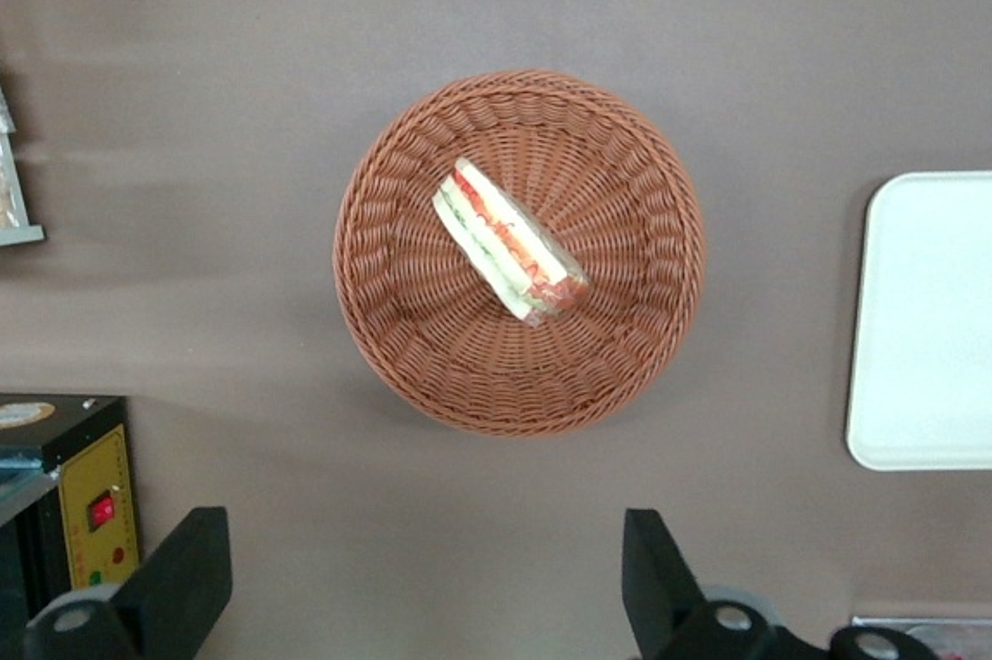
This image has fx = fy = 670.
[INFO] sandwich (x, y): (510, 242)
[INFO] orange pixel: Not found.
